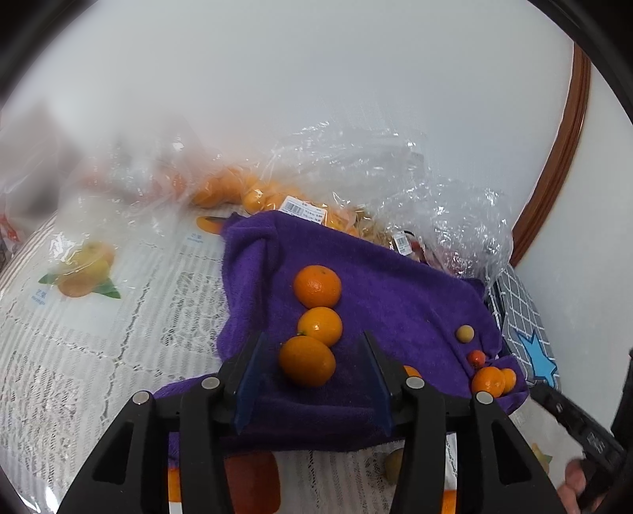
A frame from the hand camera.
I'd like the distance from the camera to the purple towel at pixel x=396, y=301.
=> 27.5 cm
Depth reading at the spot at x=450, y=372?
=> 21.1 cm
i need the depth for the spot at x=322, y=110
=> 32.5 cm
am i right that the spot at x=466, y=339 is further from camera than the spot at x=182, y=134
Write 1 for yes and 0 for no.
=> 1
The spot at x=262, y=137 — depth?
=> 32.9 cm
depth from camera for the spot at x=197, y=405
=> 6.2 cm
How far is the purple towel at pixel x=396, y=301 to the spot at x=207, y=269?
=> 20.9 cm
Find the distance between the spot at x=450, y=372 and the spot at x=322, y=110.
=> 40.3 cm
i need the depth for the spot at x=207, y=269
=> 20.4 cm
